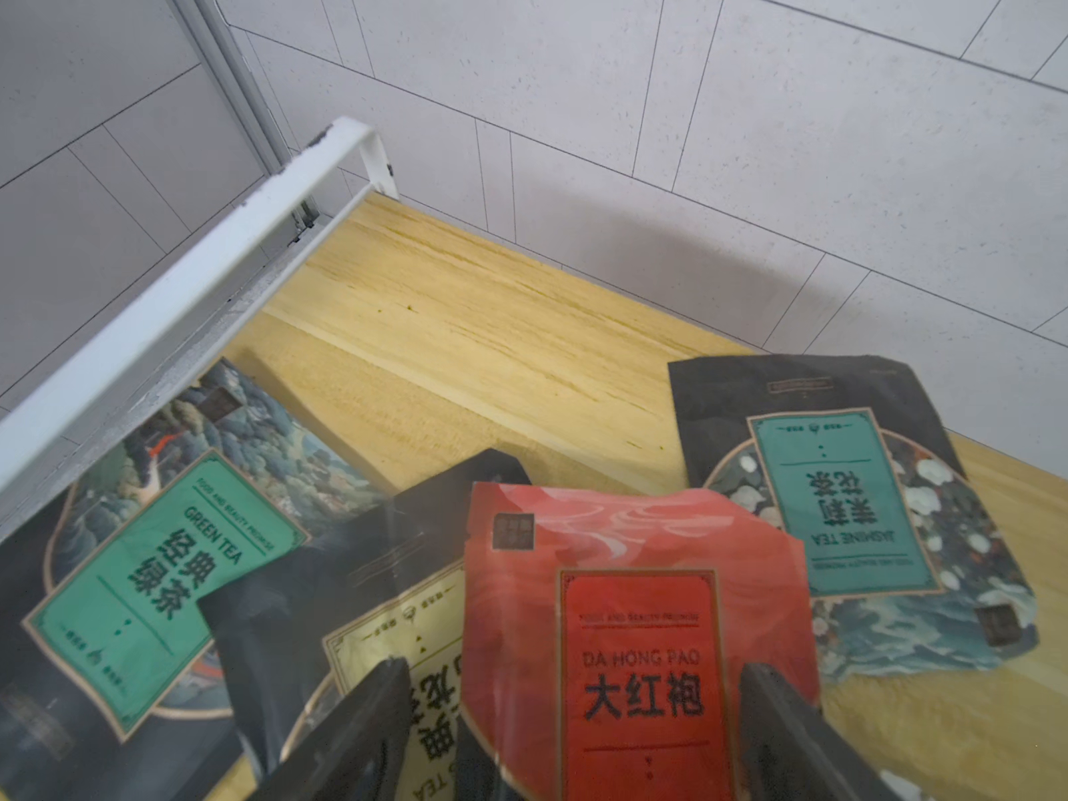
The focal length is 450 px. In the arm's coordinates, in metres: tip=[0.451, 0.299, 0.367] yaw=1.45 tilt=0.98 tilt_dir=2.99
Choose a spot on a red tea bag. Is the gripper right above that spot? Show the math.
Red tea bag: pixel (624, 660)
Spot straight below the gripper: (573, 682)
Gap right in the image ≈ 0.008 m
Gap up in the image ≈ 0.002 m
Image right, in the arm's axes = (cos(yaw), sin(yaw)) = (cos(1.45), sin(1.45)) = (0.121, 0.993)
Image up, in the arm's axes = (-sin(yaw), cos(yaw)) = (-0.993, 0.121)
Move = gap right × image right + gap up × image up = 0.008 × (0.121, 0.993) + 0.002 × (-0.993, 0.121) = (-0.001, 0.008) m
Target = tip + move = (0.451, 0.299) + (-0.001, 0.008) = (0.450, 0.307) m
Distance to move = √((-0.001)² + 0.008²) = 0.008 m
Lined up (within 0.02 m)? 0.008 < 0.02, so yes
